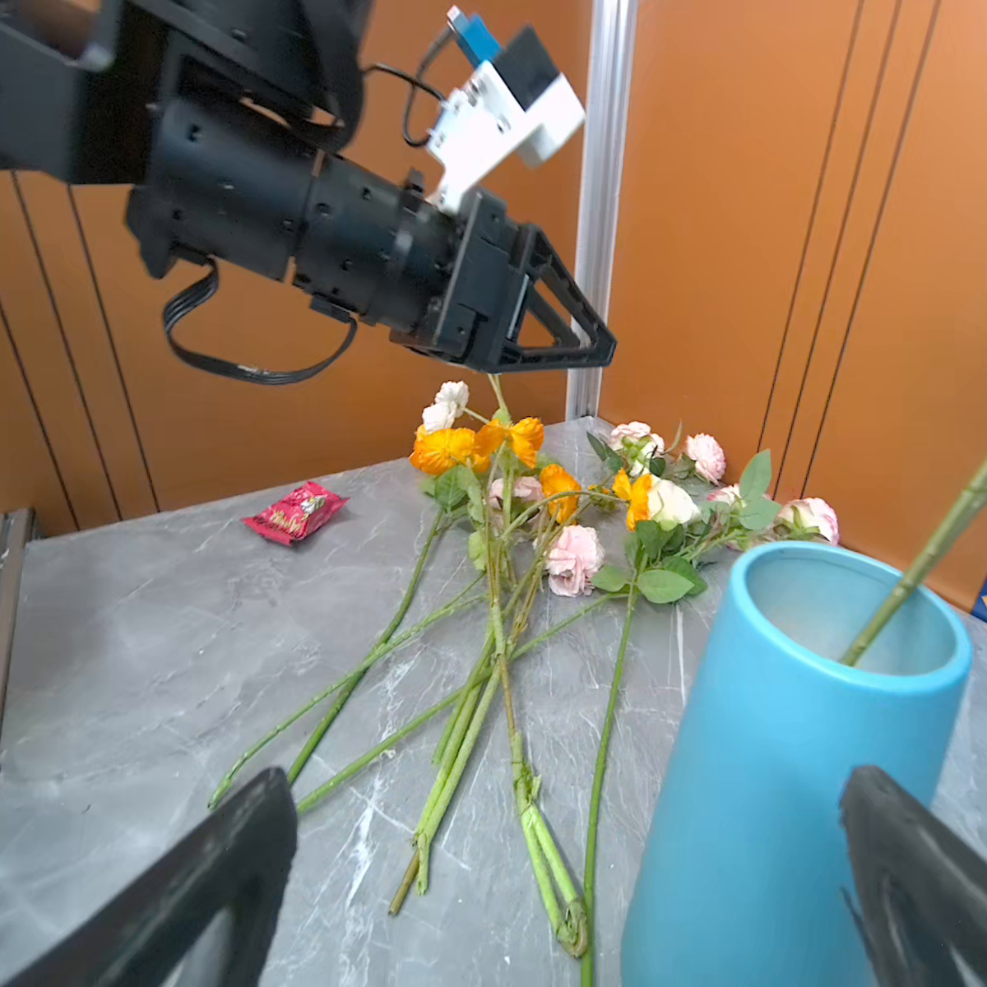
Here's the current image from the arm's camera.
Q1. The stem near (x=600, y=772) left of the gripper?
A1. No.

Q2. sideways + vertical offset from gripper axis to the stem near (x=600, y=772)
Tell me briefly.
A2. The gripper should go 2.4 centimetres right and 23.5 centimetres down.

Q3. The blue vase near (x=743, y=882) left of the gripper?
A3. No.

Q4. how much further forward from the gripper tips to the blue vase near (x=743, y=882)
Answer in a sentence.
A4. The forward offset of the blue vase near (x=743, y=882) from the gripper's fingertips along the tool axis is 4.3 centimetres.

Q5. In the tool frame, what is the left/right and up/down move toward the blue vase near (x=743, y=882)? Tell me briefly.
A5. It's 5.9 centimetres right and 10.4 centimetres down.

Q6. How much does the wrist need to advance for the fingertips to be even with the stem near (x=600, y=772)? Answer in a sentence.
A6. Projected onto the approach axis, the distance from the fingertips to the stem near (x=600, y=772) comes to 17.9 centimetres.

